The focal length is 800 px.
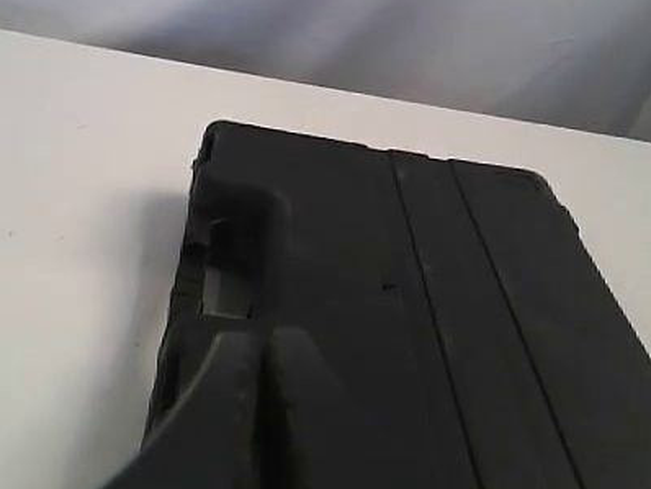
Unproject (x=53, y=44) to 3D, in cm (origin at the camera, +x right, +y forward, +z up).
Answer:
(-22.6, 64.8, 16.6)

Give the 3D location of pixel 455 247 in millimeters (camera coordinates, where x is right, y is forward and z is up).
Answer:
(64, 408, -1)

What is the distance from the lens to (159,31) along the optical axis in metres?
0.831

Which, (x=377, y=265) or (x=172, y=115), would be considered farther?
(x=172, y=115)

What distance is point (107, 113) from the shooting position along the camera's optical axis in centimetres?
56.7

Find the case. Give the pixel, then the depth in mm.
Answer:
(506, 373), 335 mm

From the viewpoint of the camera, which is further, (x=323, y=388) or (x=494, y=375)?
(x=494, y=375)

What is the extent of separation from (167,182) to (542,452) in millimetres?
294

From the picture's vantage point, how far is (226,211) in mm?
413

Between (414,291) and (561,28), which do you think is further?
(561,28)

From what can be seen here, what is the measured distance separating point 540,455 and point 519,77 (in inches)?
26.66

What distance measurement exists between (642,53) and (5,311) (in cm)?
76.0

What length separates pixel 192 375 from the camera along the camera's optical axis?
286 millimetres

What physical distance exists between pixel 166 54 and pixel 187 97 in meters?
0.253

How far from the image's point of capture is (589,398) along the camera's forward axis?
13.18 inches

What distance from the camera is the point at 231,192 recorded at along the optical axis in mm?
413

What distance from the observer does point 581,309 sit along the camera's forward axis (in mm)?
387

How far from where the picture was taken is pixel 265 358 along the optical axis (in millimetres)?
105
